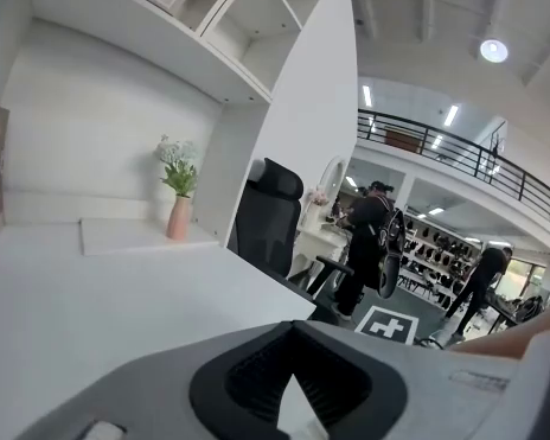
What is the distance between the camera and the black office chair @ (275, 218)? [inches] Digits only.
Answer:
40.6
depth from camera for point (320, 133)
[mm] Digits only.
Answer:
1351
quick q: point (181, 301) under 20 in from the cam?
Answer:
Yes
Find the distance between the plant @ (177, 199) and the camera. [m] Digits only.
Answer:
0.489
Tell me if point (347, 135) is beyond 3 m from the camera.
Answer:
No
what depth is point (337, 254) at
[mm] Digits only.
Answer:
1536
